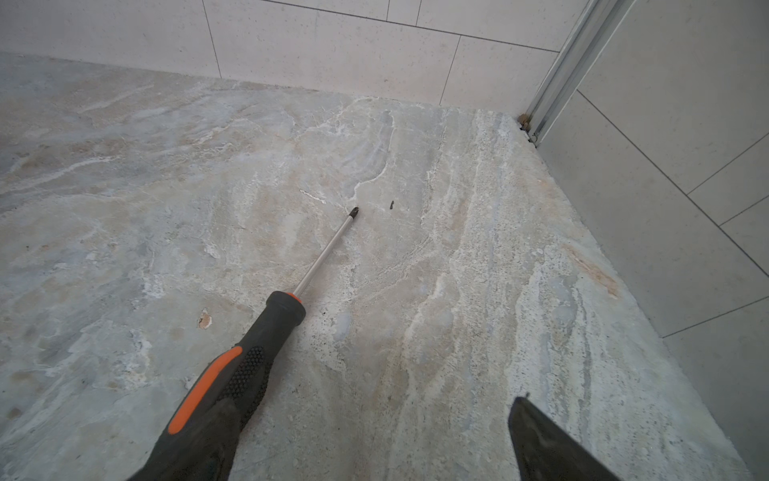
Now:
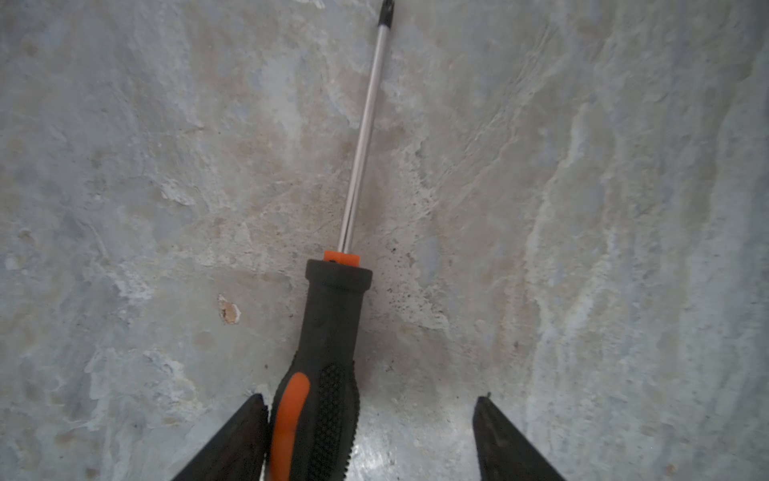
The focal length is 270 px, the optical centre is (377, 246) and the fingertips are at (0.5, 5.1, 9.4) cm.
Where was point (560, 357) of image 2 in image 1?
[420, 417]
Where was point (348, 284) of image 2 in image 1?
[290, 309]
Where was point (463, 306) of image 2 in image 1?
[358, 360]
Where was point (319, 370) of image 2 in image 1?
[251, 347]
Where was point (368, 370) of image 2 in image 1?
[279, 387]
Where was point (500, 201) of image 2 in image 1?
[393, 305]
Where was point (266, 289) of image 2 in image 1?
[236, 313]
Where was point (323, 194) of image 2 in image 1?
[293, 274]
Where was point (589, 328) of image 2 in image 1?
[441, 401]
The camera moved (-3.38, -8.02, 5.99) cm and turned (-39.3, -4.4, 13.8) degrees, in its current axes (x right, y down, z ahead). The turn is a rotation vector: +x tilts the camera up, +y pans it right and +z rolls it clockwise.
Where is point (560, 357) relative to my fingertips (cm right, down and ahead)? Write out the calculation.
Same point in image 1: (420, 417)
Lens distortion: small
Without the rotation = (420, 417) rotated by (39.3, 4.4, -13.8) degrees = (448, 200)
Disparity in y = 200 - 357 = -157 px
Pixels from centre = 200 - 246 = -46 px
Depth = (focal length * move down - pixels from centre * move ahead) / disparity = (270 * (-8.02) - (-46) * 5.99) / (-157) = (-2165.4 - (-275.54)) / (-157) = -1889.86 / (-157) = 12.0 cm
Right of the camera ≈ 8.2 cm
Down from the camera ≈ 4.6 cm
From the fingertips = (right, down, depth) - fingertips = (8.2, 4.6, 12.0) - (0.5, 5.1, 9.4) = (7.7, -0.5, 2.6) cm
Between the fingers? no
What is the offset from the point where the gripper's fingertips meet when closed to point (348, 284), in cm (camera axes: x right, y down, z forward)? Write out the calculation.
Same point in image 1: (290, 309)
Lens distortion: small
Without the rotation = (290, 309) rotated by (39.3, 4.4, -13.8) degrees = (303, 135)
Disparity in y = 135 - 284 = -149 px
Pixels from centre = 135 - 246 = -111 px
Depth = (focal length * move down - pixels from centre * move ahead) / disparity = (270 * (-8.02) - (-111) * 5.99) / (-149) = (-2165.4 - (-664.89)) / (-149) = -1500.51 / (-149) = 10.1 cm
Right of the camera = (x - centre x) * depth / focal length = (348 - 377) * 10.1 / 270 = -1.1 cm
Down from the camera = (y - centre y) * depth / focal length = (284 - 246) * 10.1 / 270 = 1.4 cm
From the fingertips = (right, down, depth) - fingertips = (-1.1, 1.4, 10.1) - (0.5, 5.1, 9.4) = (-1.6, -3.7, 0.7) cm
Between the fingers? no
